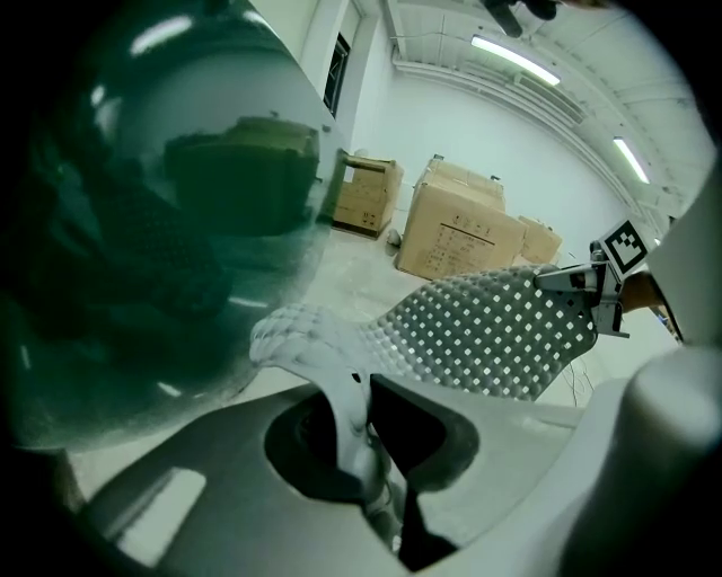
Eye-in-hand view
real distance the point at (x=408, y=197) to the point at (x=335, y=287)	92.0 inches
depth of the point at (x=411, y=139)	85.7 inches
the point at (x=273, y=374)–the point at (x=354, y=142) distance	87.7 inches
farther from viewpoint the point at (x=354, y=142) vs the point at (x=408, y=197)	The point at (x=408, y=197)
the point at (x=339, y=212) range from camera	45.2 inches
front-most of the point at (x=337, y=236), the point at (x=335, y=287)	The point at (x=335, y=287)
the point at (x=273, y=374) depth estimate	14.5 inches
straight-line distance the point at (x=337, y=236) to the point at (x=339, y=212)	7.3 inches
